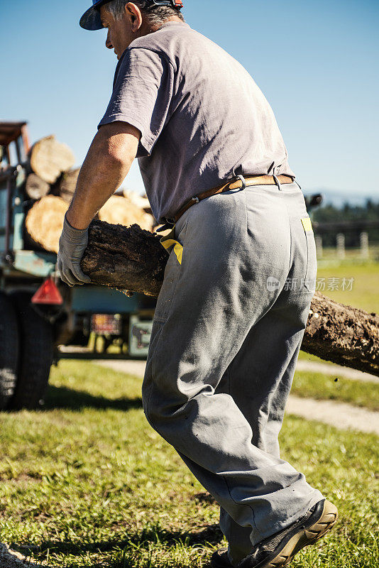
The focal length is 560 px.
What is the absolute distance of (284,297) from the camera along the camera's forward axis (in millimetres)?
2049

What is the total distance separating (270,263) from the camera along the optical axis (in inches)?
74.7

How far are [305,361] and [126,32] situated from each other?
328 inches

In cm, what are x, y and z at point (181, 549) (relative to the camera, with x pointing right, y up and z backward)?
(-4, -119, -251)

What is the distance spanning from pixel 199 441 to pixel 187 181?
2.89ft

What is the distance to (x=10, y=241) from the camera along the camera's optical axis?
5.05 m

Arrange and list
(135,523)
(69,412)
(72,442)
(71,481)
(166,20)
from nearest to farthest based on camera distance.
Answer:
(166,20) → (135,523) → (71,481) → (72,442) → (69,412)

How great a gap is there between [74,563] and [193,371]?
111 centimetres

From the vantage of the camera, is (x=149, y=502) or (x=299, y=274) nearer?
(x=299, y=274)

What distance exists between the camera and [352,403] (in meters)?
6.58

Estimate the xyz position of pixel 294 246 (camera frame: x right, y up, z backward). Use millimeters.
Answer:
(373, 135, -1983)

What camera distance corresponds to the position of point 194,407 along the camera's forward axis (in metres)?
1.88

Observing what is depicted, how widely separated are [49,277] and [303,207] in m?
3.39

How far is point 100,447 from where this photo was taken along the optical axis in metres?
4.09

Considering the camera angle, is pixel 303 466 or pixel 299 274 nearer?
pixel 299 274

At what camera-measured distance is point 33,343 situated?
199 inches

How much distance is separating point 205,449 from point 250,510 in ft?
0.84

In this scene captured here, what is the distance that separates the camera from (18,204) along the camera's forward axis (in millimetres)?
5055

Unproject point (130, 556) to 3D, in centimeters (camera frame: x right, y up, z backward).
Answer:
(-26, -119, -245)

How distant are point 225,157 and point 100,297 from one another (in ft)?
12.3

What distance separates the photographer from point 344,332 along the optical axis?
264 cm

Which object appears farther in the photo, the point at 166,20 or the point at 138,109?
the point at 166,20

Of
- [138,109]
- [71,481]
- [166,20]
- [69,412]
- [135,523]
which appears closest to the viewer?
[138,109]
